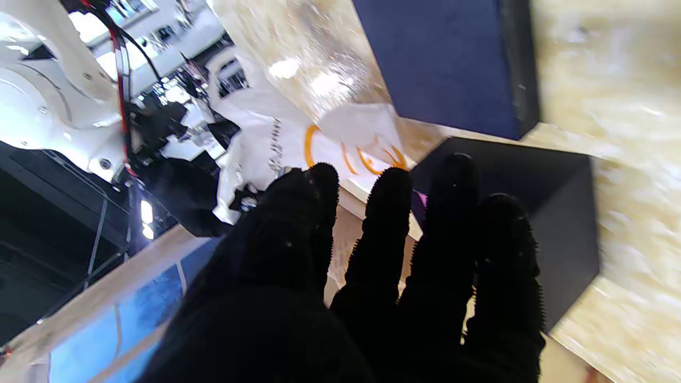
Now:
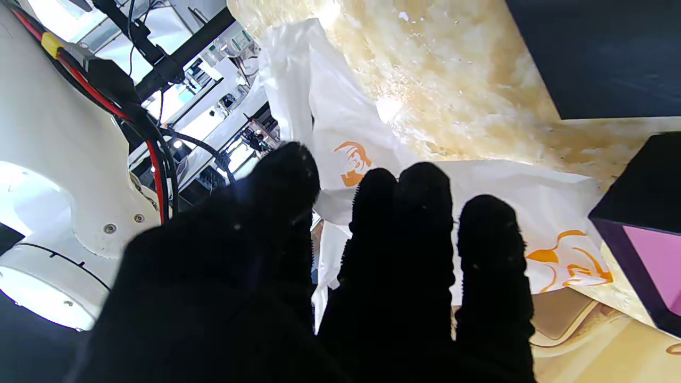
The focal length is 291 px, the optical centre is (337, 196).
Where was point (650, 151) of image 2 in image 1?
[439, 148]
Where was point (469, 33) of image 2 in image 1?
[355, 40]
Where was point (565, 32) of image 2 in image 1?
[391, 59]
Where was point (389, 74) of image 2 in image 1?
[308, 54]
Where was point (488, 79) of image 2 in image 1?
[368, 78]
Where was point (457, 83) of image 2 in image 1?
[351, 75]
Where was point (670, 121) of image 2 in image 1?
[453, 131]
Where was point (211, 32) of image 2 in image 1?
out of view
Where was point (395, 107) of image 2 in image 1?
[314, 83]
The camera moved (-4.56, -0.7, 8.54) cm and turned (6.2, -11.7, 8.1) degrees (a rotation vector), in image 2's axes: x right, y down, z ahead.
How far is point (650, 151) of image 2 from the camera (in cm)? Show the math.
Same point in image 1: (439, 148)
Lens distortion: too large to triangulate
Estimated depth ≈ 17.8 cm
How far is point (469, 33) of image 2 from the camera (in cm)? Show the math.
Same point in image 1: (355, 40)
Lens distortion: small
Corrected for the turn = (355, 40) rotated by (-6.2, 11.7, -8.1) degrees = (394, 70)
Shift in x = 394 − 469 = -75 px
Pixels from centre = 394 − 337 = 57 px
Depth = (focal length × move right − pixels from centre × move ahead) ÷ shift = (291 × (-4.56) − 57 × 8.54) ÷ (-75) = (-1326.96 − 486.78) ÷ (-75) = -1813.74 ÷ (-75) = 24.2 cm
